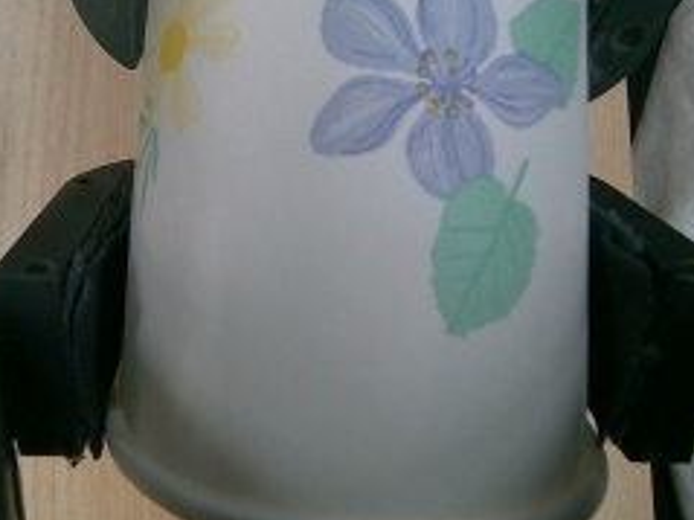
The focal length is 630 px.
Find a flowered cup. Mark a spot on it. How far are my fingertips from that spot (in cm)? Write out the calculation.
Where the fingertips would meet: pixel (321, 233), depth ≈ 11.2 cm
Flowered cup: pixel (352, 402), depth ≈ 5.4 cm
Forward = object depth - fingertip depth = 5.4 - 11.2 = -5.8 cm
Right of the fingertips ≈ -0.3 cm
Down from the fingertips ≈ 1.1 cm
Distance = √(forward² + right² + down²) = √((-5.8)² + (-0.3)² + 1.1²) = 5.9 cm
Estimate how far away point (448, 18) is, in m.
0.05
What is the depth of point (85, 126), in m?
0.18
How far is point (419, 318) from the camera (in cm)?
5.5
